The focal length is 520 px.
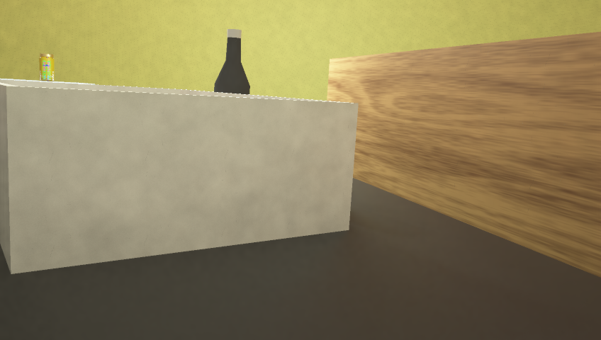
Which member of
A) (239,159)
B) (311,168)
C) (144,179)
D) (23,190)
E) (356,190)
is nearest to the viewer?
(23,190)

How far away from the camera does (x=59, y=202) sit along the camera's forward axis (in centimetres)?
48.8

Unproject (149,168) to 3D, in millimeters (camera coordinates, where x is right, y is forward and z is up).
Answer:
(-154, 532, 2)

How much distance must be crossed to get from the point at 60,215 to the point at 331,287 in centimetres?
26.4

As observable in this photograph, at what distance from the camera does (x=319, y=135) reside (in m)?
0.647

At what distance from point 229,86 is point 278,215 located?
51.2 cm

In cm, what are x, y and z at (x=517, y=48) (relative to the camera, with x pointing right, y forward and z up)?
(37.1, 88.7, 20.8)

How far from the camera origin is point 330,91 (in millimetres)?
1645

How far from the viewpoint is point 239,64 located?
1094 millimetres

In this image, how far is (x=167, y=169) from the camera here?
54.3 centimetres

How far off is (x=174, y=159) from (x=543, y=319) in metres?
0.381

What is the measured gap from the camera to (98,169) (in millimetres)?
503

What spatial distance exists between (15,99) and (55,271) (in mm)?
161

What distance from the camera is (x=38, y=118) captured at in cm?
46.7

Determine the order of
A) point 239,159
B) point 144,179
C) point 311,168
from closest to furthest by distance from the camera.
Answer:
point 144,179 < point 239,159 < point 311,168

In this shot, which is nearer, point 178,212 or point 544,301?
point 544,301

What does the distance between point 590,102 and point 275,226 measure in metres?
0.495

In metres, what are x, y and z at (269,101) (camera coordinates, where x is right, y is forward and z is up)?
(-0.036, 0.599, 0.079)

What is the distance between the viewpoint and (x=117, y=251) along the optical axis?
52.6 cm

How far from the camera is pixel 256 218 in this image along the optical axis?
24.19 inches

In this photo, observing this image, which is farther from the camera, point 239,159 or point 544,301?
point 239,159

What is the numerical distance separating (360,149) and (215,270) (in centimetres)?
97.8
